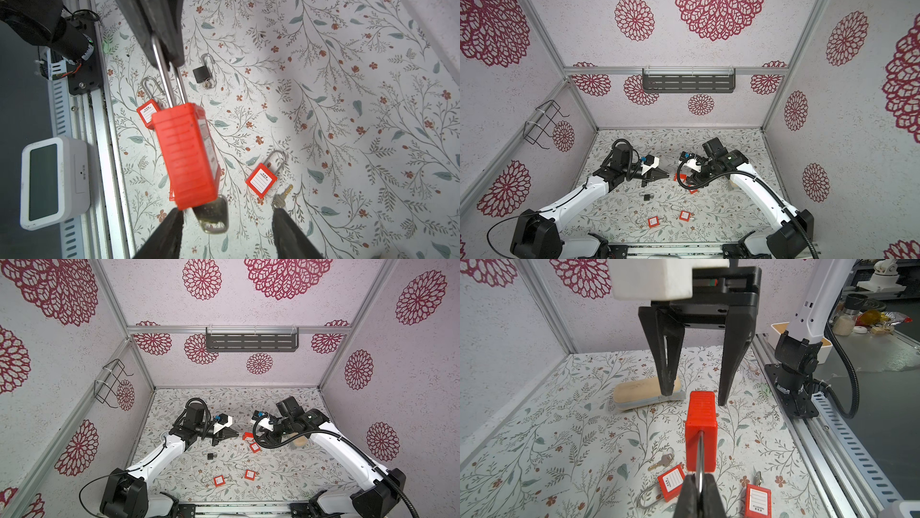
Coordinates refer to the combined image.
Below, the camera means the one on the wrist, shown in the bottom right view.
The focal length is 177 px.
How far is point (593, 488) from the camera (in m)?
0.332
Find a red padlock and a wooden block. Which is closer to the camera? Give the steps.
Red padlock: at (701, 428), depth ≈ 11.0 cm
Wooden block: at (646, 393), depth ≈ 45.4 cm
Comparison: 11.0 < 45.4
Answer: red padlock
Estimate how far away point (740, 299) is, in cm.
13.1
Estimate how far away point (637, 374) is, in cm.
58.1
